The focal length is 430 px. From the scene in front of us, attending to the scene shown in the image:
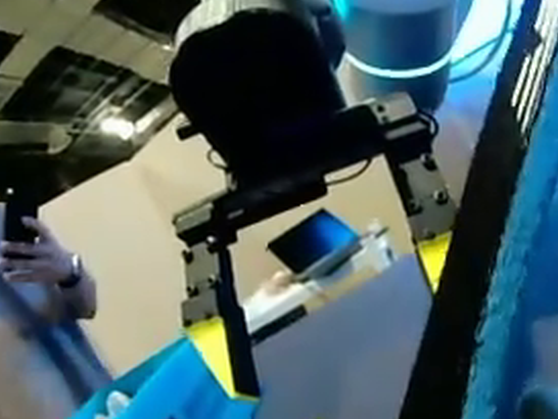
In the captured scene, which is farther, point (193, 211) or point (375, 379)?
point (375, 379)

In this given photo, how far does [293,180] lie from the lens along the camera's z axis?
210 millimetres

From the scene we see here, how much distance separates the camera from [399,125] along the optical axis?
18.6 cm

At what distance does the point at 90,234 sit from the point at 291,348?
6.597ft

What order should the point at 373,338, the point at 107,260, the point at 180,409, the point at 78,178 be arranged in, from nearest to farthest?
the point at 180,409 < the point at 373,338 < the point at 107,260 < the point at 78,178

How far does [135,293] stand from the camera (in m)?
2.434

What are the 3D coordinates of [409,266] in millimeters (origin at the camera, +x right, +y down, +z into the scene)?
(251, 110, 802)

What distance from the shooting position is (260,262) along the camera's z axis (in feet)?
8.374

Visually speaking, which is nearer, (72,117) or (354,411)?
(354,411)

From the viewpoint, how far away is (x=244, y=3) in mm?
161

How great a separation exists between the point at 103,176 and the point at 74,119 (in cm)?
408.8

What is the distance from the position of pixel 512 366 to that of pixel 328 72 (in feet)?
0.892

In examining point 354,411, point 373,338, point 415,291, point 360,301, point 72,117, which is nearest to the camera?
point 354,411

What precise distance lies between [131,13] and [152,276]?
3840mm

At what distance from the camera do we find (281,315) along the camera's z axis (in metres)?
1.748

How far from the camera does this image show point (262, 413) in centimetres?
54.1

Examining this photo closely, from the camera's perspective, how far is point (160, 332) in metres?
2.424

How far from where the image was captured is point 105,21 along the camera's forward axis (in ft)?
15.302

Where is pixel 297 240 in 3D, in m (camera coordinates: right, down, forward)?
(0.081, 0.135, 1.919)

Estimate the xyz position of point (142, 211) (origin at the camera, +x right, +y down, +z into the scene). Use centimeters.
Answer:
(-87.0, -0.6, 264.3)

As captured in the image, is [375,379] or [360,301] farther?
[360,301]

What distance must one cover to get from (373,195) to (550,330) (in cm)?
195.8

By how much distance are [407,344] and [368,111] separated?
1.179 feet
